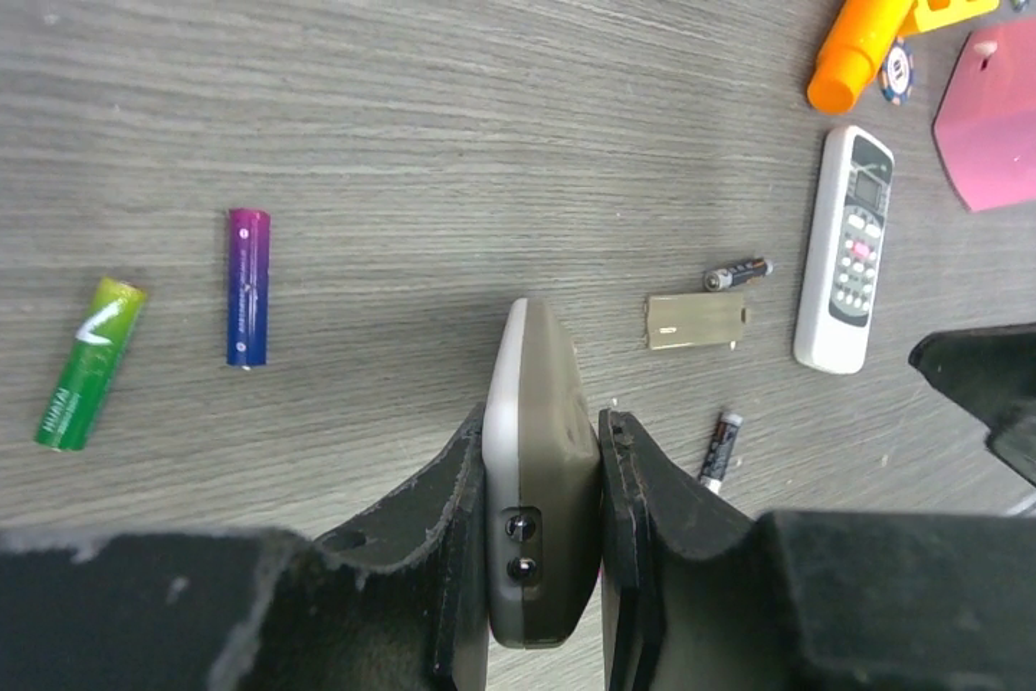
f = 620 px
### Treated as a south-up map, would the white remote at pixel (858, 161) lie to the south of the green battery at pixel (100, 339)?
yes

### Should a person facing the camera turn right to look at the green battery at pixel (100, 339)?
yes

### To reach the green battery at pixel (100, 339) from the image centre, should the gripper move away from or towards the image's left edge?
towards

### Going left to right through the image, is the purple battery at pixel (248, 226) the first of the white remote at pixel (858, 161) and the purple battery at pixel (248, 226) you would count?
yes

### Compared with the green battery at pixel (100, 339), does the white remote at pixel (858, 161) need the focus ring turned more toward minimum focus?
no

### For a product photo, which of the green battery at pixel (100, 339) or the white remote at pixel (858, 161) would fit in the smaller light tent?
the green battery

